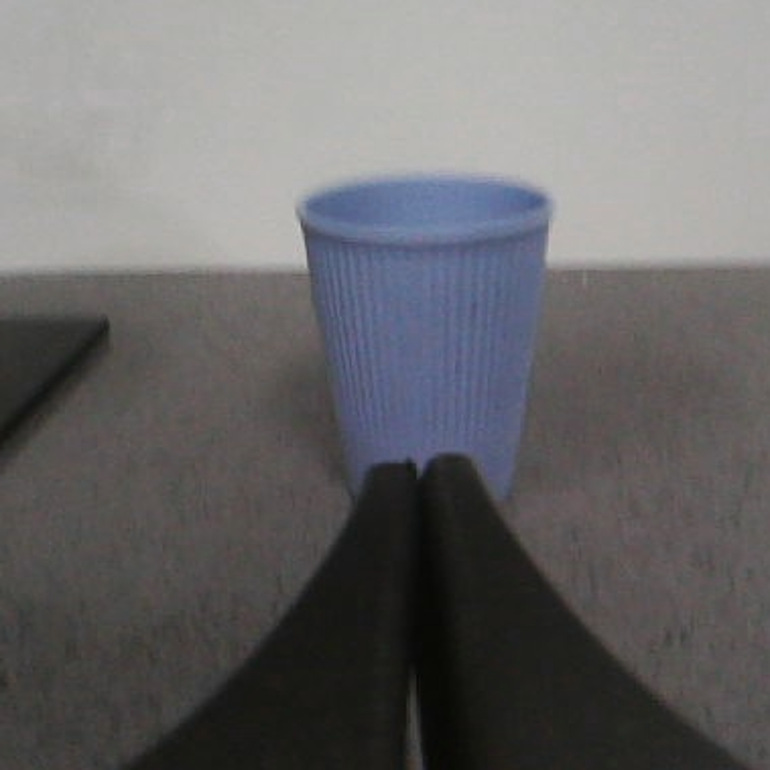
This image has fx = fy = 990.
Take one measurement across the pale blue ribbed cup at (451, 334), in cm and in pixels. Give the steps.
Physical size ≈ 6.5 cm
Edge pixels: (323, 329), (534, 338)
Size in the image = √((534 - 323)² + (338 - 329)²) = 211 px
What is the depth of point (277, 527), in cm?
32.4
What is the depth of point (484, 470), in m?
0.31
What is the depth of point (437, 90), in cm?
56.8
